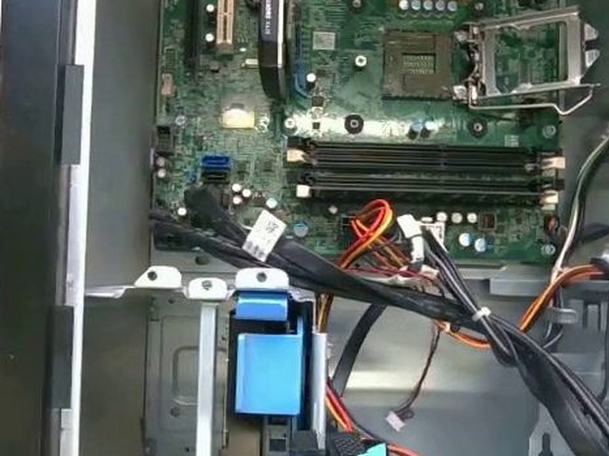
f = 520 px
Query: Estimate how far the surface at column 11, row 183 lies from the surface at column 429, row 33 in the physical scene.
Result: around 257 mm
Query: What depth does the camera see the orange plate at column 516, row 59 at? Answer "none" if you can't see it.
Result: none
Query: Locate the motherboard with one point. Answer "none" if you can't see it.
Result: column 398, row 69
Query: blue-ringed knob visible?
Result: no
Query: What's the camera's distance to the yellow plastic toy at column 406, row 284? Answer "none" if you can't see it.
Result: none
